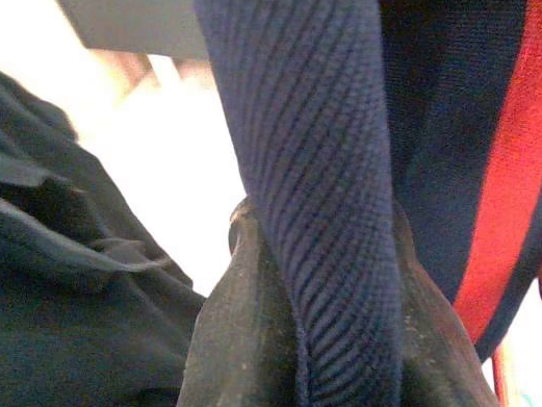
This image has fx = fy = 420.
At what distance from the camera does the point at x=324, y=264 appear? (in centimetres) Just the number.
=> 5.4
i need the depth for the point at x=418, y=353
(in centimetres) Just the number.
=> 5.6
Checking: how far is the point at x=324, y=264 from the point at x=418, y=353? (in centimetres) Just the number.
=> 1.8
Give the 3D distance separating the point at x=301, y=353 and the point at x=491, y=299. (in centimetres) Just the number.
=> 9.0
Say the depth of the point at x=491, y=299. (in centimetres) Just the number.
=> 12.2
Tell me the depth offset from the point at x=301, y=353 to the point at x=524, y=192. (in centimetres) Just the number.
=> 4.2
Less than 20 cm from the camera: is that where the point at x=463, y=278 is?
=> Yep.
